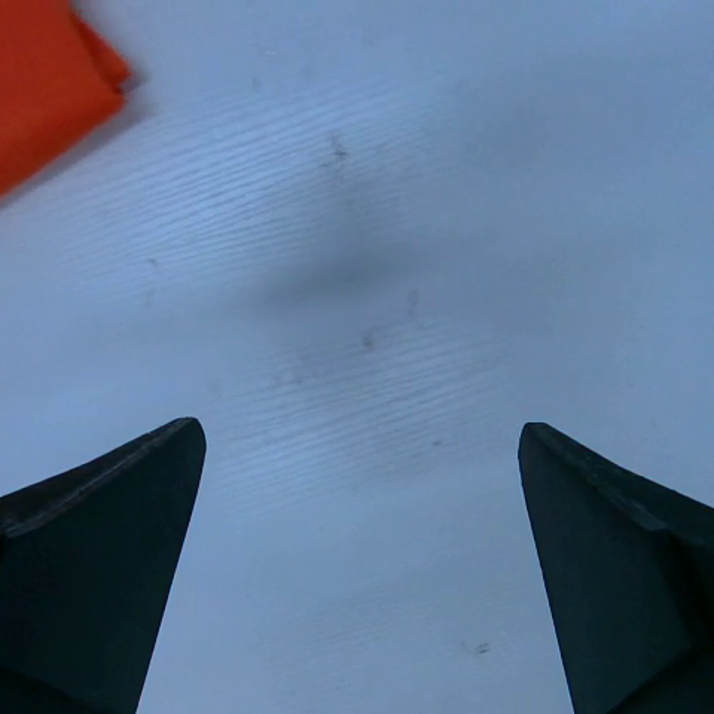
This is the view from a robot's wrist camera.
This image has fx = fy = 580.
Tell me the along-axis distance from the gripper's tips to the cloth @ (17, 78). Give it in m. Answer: 0.136
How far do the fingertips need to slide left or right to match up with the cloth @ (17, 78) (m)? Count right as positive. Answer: -0.131
